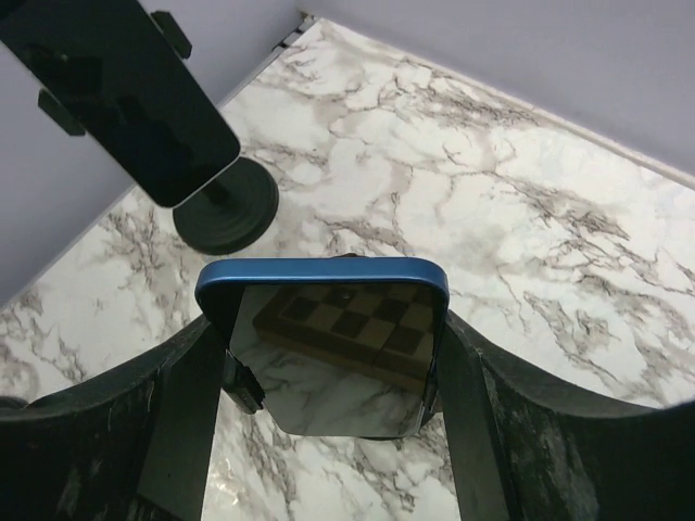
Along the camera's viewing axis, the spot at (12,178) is 426 mm out.
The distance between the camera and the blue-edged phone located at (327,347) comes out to 142 mm.
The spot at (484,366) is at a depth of 93 mm.
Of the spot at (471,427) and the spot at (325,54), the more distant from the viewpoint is the spot at (325,54).
